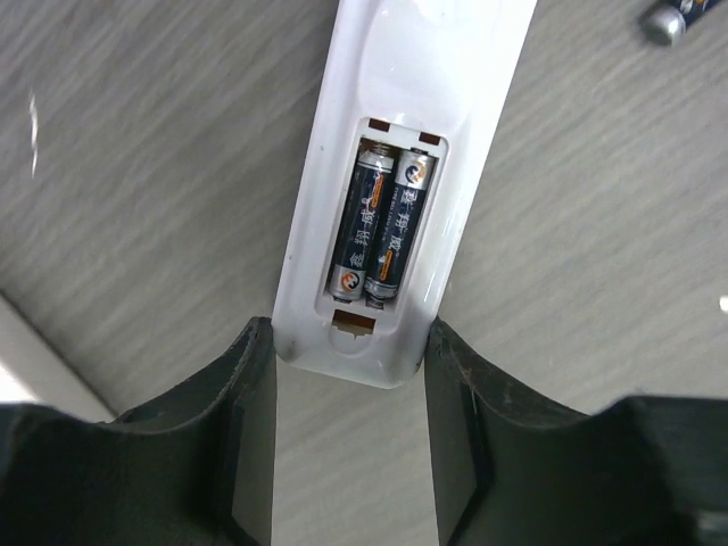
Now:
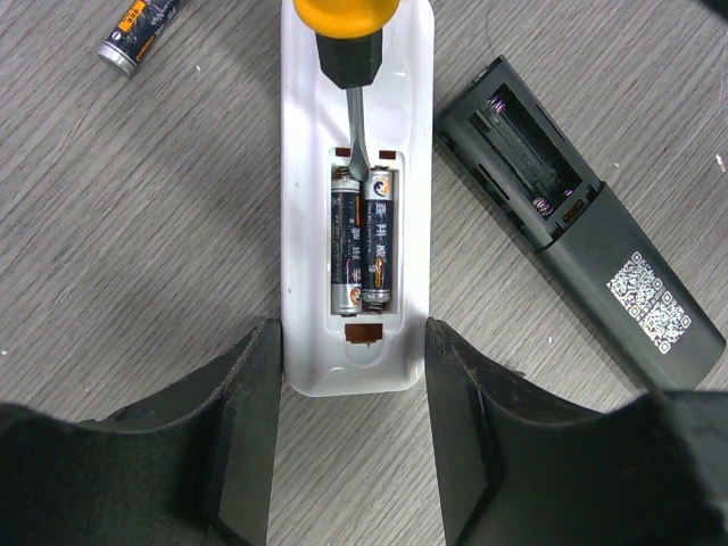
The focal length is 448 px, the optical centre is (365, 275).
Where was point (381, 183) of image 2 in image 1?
moved
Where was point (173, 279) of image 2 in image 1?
[602, 257]
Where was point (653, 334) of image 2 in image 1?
out of view
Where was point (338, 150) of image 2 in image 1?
moved
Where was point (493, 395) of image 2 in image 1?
on the gripper
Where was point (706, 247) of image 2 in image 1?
out of view
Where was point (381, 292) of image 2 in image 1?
moved
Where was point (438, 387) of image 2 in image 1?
on the gripper
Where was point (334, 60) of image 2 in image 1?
moved
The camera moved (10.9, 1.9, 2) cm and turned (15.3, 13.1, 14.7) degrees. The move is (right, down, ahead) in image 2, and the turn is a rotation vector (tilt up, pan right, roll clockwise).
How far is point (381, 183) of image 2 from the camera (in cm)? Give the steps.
Same point in image 1: it moved, so can't triangulate
Depth by eye ~ 14.0 cm
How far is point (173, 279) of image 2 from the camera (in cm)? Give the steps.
Same point in image 1: (602, 257)
Lens distortion: small
Corrected for the turn = (602, 257) rotated by (-15.3, -13.1, -14.7) degrees = (489, 331)
Parallax in x = 489 - 173 = 316 px
Pixels from centre = 489 - 365 = 124 px
Depth = (focal length * move right - pixels from centre * move ahead) / parallax = (448 * 10.9 - 124 * 2) / 316 = (4883.2 - 248) / 316 = 4635.2 / 316 = 14.7 cm
